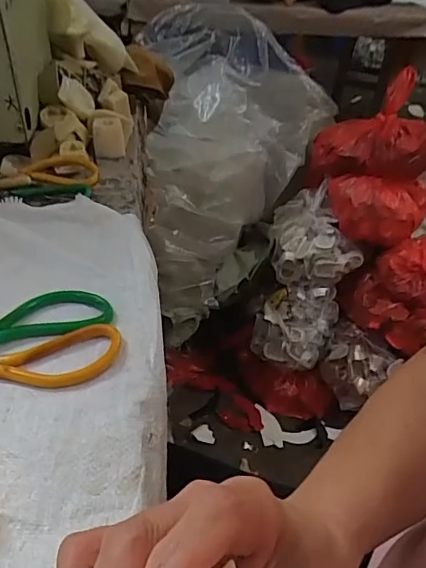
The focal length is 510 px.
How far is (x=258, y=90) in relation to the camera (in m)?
1.19

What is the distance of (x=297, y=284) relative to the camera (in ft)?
3.97

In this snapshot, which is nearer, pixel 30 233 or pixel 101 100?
pixel 30 233

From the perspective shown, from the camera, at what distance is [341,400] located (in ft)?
3.90

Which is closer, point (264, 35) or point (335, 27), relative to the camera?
point (264, 35)

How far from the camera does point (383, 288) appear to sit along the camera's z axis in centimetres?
113.7

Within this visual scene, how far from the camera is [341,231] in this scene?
1.19 m

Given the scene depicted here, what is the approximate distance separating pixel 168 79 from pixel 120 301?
522mm

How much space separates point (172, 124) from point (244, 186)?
0.686 feet

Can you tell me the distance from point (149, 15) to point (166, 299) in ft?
2.57

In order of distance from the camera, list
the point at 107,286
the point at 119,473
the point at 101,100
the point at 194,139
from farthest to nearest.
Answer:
1. the point at 194,139
2. the point at 101,100
3. the point at 107,286
4. the point at 119,473

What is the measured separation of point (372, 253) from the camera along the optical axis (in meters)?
1.21

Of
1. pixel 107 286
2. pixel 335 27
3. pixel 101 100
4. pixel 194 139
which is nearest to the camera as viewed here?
pixel 107 286

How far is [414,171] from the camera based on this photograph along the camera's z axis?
1.20 m

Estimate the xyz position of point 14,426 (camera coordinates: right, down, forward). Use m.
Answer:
(-0.139, 0.100, 0.348)

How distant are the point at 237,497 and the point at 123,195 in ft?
1.61

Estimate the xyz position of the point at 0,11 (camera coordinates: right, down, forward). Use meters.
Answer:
(-0.213, -0.272, 0.524)

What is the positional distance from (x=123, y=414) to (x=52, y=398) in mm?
55

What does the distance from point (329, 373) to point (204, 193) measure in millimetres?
514

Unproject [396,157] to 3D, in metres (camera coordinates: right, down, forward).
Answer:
(0.403, -0.278, 1.161)

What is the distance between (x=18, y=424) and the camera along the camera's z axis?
0.35 m

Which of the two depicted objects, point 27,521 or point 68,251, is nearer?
point 27,521

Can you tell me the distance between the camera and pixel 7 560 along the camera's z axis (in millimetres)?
277
